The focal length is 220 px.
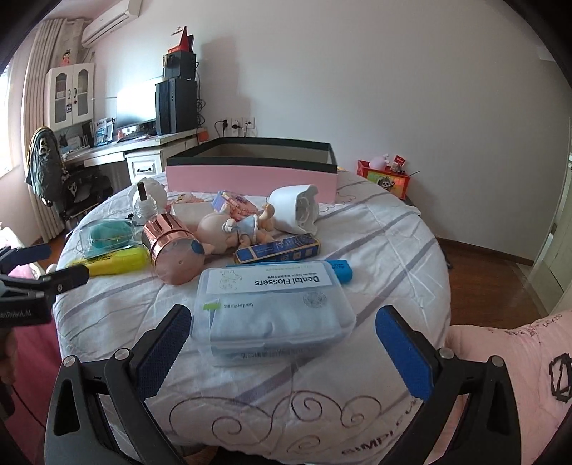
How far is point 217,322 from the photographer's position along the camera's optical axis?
10.6 cm

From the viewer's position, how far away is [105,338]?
0.109m

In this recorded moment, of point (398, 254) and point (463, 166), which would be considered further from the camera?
point (463, 166)

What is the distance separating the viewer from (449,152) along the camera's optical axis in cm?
118.0

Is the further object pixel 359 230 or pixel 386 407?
pixel 359 230

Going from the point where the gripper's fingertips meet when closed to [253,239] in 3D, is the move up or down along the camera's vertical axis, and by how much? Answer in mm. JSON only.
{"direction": "up", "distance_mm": 42}

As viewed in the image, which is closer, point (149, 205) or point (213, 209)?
point (149, 205)

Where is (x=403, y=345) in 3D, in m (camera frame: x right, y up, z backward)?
(0.052, -0.043, -0.076)

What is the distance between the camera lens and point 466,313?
96.9cm

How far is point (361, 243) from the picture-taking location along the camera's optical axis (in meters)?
0.227

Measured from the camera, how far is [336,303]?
11.8 cm

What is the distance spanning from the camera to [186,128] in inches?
48.02

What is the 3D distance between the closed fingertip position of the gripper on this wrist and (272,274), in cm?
2.1

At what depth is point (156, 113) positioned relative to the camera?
3.417 feet

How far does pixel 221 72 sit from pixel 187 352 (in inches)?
66.25

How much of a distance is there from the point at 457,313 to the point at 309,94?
1668 millimetres

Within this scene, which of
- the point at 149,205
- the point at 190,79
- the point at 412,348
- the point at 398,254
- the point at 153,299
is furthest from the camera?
the point at 190,79

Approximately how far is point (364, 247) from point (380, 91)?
144.8 centimetres

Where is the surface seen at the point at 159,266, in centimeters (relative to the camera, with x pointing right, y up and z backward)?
(-9.4, -1.6, -15.1)

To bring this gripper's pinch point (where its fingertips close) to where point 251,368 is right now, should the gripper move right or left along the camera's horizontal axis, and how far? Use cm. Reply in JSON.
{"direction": "left", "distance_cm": 1.9}

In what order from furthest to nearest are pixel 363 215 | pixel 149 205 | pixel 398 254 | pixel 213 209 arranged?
pixel 363 215 > pixel 213 209 > pixel 398 254 > pixel 149 205

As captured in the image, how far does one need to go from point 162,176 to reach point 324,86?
1268 millimetres

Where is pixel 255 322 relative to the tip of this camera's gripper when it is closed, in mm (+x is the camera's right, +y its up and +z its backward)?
(-15, -3, 22)

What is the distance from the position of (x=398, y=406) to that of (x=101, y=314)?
0.219 meters

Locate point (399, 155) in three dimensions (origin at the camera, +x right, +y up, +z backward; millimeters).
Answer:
(820, 630, -1293)

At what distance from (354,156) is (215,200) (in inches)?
54.34

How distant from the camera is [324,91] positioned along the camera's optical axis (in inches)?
45.66
